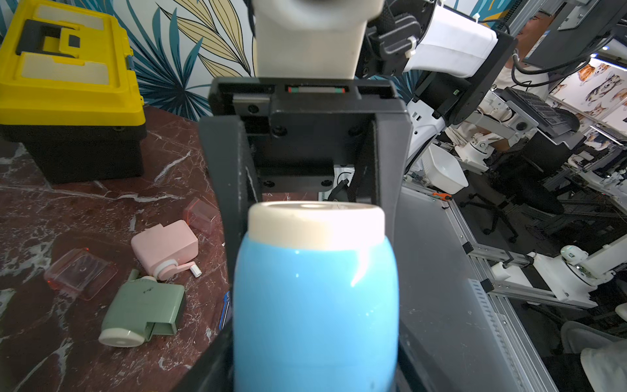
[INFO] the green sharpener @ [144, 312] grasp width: 0.087 m.
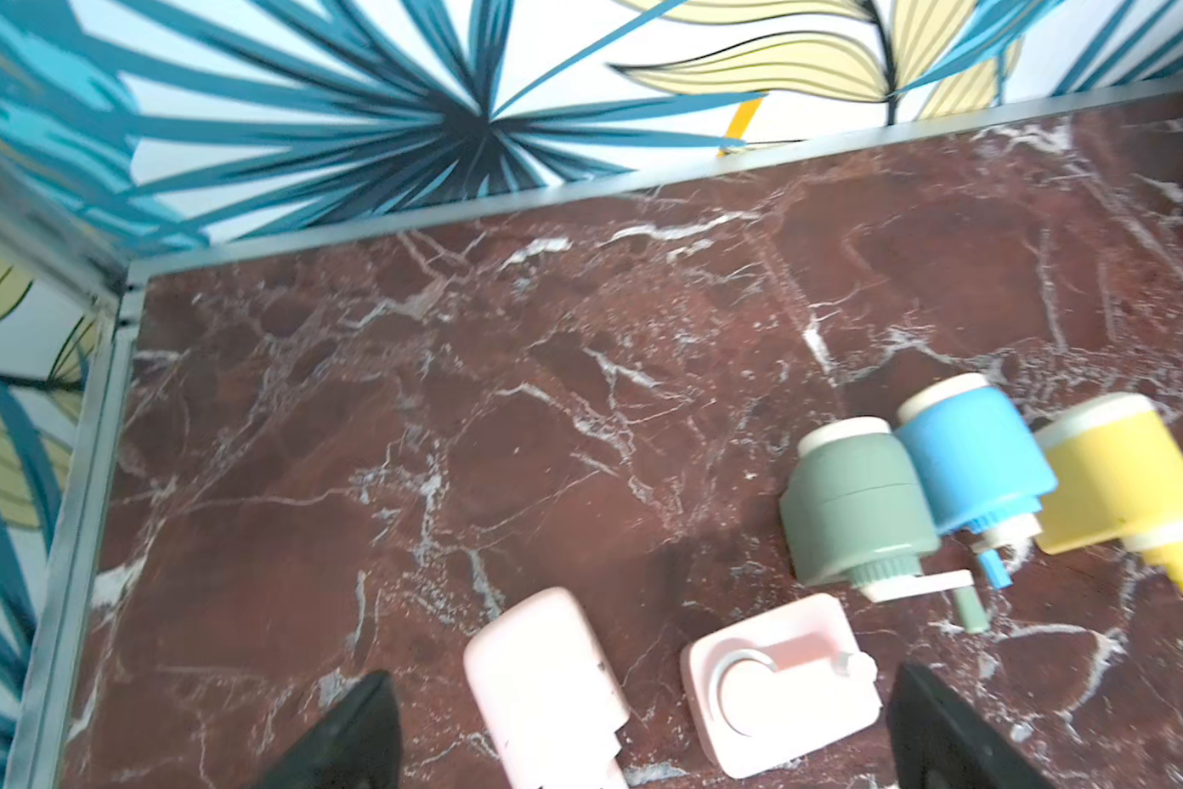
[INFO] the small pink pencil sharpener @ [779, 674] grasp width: 0.077 m.
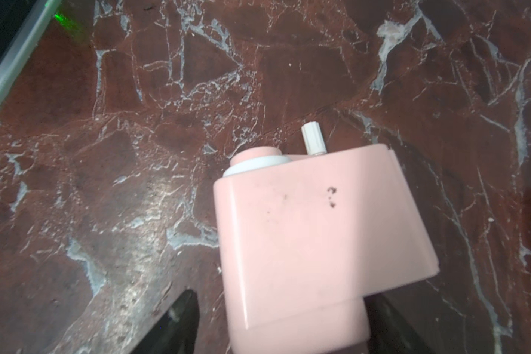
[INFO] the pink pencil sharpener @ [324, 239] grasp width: 0.076 m.
